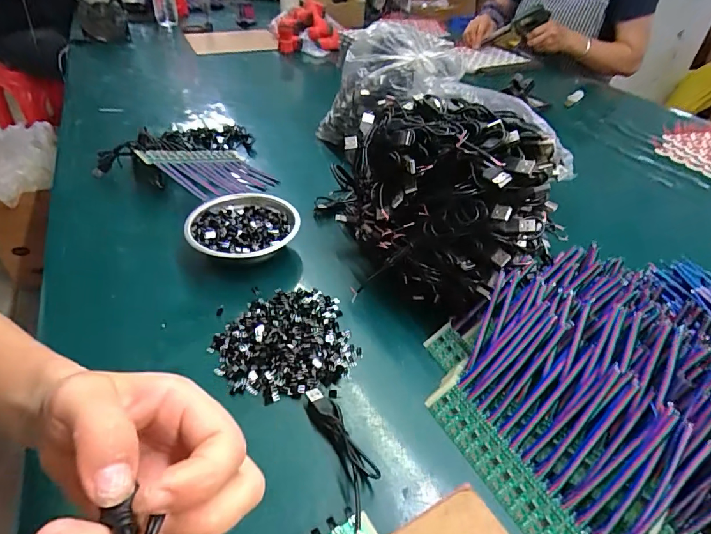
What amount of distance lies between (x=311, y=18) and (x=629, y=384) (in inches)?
52.66

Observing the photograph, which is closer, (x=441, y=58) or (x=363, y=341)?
(x=363, y=341)

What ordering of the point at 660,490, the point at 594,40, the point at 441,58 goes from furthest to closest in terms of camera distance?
1. the point at 594,40
2. the point at 441,58
3. the point at 660,490

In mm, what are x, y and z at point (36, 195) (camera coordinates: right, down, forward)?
(-1046, -233, 1410)

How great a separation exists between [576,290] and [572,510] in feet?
0.528

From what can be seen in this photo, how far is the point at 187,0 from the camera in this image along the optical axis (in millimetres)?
1900

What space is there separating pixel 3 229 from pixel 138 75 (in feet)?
2.537

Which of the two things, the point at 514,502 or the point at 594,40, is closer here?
the point at 514,502

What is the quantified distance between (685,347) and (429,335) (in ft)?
0.666

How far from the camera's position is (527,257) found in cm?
40.0

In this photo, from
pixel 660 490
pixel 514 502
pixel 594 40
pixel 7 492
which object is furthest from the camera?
pixel 594 40

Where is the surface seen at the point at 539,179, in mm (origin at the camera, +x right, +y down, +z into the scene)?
(160, -76, 374)

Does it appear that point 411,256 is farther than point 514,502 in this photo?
Yes

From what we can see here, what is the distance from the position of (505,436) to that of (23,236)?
1638 millimetres

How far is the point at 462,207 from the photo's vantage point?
386 millimetres

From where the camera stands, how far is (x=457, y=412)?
14.00 inches

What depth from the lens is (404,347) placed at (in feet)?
1.379

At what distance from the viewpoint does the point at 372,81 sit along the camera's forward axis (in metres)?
0.640

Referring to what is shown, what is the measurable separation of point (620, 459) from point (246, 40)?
1.382 meters

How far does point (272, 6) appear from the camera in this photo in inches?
82.31

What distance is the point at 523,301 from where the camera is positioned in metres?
0.364

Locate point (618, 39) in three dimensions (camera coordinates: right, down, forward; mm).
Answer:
(743, -642, 1214)

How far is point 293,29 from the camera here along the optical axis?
1275mm
